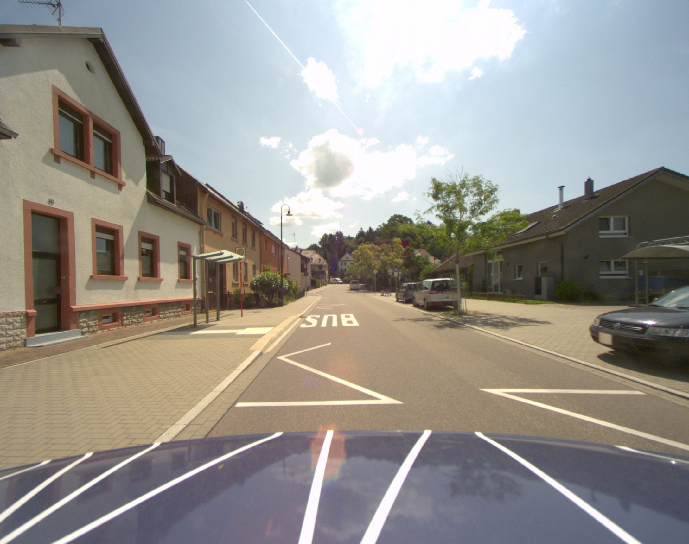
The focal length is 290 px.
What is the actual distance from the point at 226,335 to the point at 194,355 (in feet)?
7.91

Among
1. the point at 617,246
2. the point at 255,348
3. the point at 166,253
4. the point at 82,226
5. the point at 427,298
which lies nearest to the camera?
the point at 255,348

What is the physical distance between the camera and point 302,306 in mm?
20404

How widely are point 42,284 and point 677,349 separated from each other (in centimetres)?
1363

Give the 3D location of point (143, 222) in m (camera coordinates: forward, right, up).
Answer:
(10.83, -7.75, 1.90)

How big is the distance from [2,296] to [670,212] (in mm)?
32134

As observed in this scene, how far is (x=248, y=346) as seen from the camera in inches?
278

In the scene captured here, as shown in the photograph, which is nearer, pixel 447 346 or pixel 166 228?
pixel 447 346

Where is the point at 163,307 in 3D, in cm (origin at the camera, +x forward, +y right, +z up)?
(1177, -770, -151)

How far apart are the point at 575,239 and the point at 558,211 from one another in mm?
8553

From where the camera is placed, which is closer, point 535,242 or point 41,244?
point 41,244

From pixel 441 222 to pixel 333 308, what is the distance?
352 inches

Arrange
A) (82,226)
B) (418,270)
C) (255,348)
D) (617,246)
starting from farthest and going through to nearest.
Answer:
(418,270)
(617,246)
(82,226)
(255,348)

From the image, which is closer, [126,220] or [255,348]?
[255,348]

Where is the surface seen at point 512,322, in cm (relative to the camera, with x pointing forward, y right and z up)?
(1225, 692, -214)

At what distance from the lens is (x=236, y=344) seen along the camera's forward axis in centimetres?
734

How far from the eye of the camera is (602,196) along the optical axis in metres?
22.8

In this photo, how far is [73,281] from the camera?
7790mm

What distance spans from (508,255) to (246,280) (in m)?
22.3

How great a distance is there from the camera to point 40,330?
7205 millimetres

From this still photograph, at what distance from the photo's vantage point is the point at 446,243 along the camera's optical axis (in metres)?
13.5

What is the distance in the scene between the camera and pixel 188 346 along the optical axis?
7099mm

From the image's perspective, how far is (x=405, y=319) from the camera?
13.9 m
